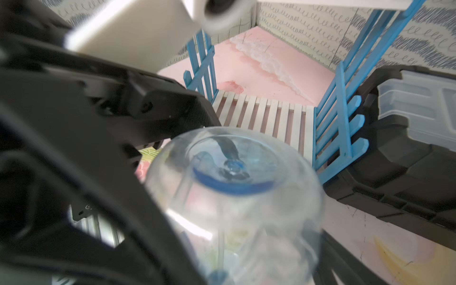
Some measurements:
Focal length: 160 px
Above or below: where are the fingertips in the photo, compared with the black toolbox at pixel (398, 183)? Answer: Below
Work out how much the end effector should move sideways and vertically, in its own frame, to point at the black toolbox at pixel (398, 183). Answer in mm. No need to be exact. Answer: 217 mm right, then 49 mm down
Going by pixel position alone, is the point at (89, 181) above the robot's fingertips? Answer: Yes
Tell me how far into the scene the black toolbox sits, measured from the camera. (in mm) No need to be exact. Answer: Approximately 202 mm
